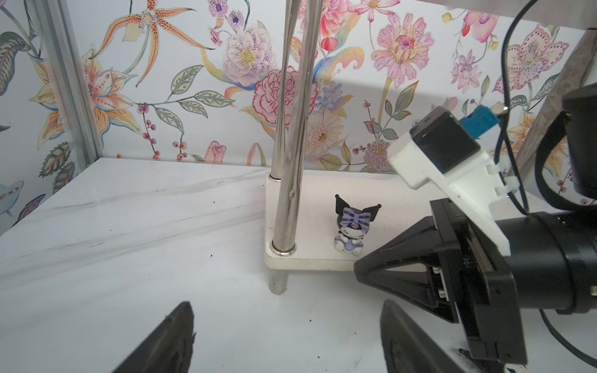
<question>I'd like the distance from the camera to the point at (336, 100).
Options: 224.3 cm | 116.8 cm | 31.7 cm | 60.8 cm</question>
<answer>60.8 cm</answer>
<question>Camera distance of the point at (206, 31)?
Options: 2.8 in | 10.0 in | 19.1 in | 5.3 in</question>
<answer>19.1 in</answer>
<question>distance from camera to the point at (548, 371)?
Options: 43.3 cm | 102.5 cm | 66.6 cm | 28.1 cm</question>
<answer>28.1 cm</answer>
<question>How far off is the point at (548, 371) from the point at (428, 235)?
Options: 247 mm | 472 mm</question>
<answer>247 mm</answer>
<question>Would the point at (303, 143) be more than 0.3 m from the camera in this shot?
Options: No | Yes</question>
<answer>No</answer>
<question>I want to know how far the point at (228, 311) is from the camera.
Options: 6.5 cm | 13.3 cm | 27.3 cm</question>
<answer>27.3 cm</answer>
